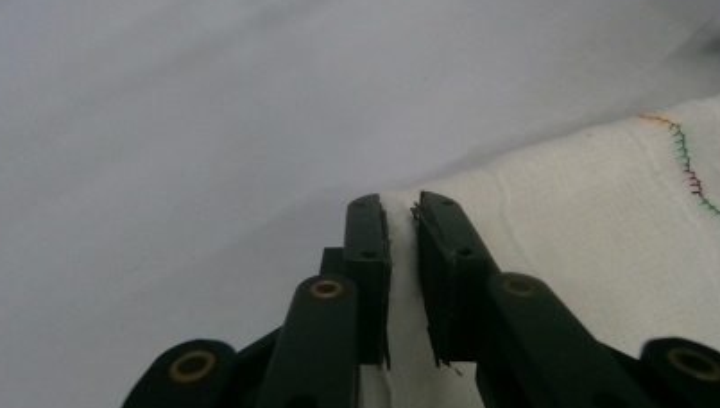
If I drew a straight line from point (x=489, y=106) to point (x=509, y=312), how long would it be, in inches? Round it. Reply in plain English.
Measured point to point, point (x=489, y=106) and point (x=509, y=312) are 4 inches apart.
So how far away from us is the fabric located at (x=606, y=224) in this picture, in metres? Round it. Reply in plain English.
From the lens, the fabric located at (x=606, y=224) is about 0.10 metres away.
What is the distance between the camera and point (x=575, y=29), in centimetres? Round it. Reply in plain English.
The depth of point (x=575, y=29) is 16 centimetres.
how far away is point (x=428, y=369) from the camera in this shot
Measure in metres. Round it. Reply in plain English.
The z-distance from the camera to point (x=428, y=369) is 0.08 metres.
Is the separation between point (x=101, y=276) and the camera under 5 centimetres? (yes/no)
no
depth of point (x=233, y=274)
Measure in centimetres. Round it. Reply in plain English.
Point (x=233, y=274) is at a depth of 11 centimetres.
